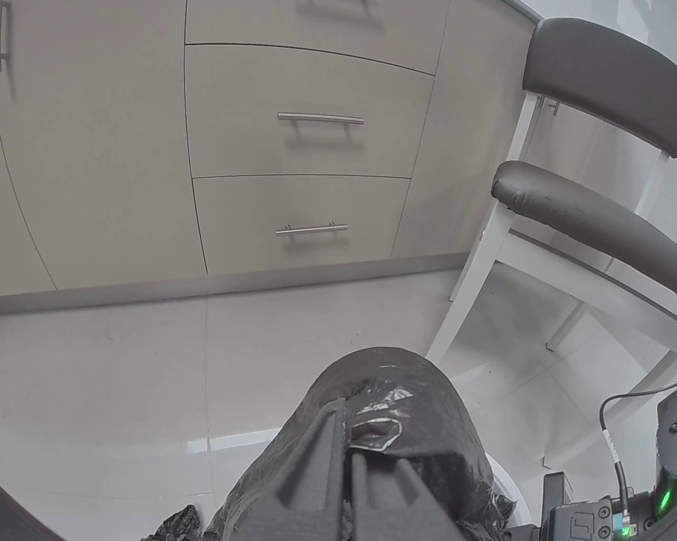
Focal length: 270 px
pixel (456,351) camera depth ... 623 millimeters
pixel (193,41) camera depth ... 295 millimeters
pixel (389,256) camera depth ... 708 millimeters
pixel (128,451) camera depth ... 336 millimeters
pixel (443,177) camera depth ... 603 millimeters
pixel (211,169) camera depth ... 432 millimeters
